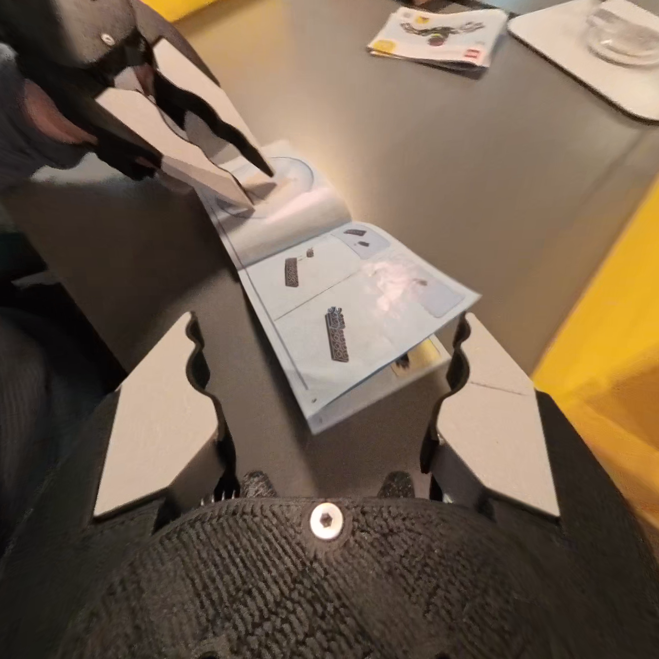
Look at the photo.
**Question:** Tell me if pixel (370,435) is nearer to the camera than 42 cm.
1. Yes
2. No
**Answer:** 1. Yes

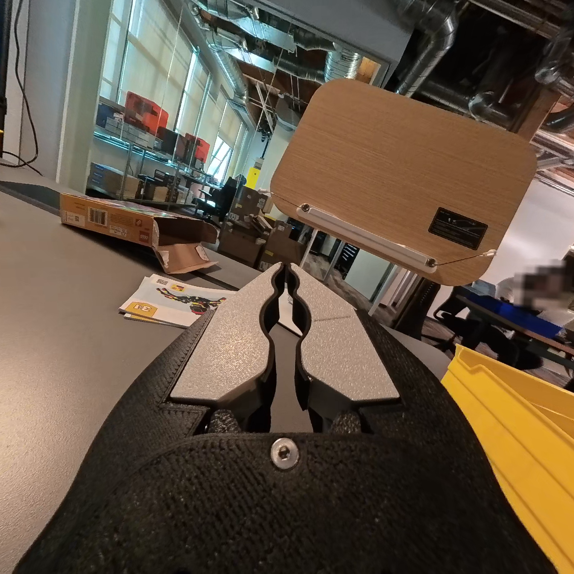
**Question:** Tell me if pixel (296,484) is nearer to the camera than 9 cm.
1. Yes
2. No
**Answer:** 1. Yes

